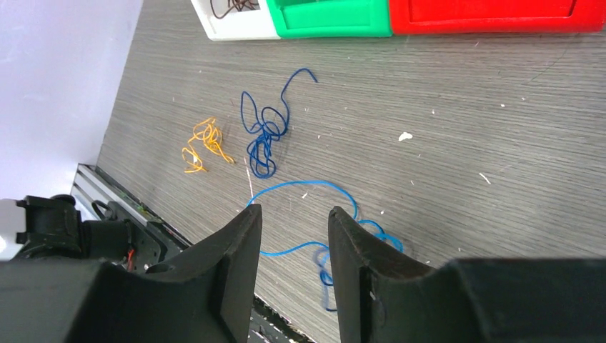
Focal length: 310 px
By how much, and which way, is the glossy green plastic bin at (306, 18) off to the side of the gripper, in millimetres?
Should be 10 mm right.
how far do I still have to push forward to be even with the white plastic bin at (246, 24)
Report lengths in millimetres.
I'd say 248 mm.
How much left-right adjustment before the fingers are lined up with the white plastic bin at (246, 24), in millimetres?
51 mm left, approximately.
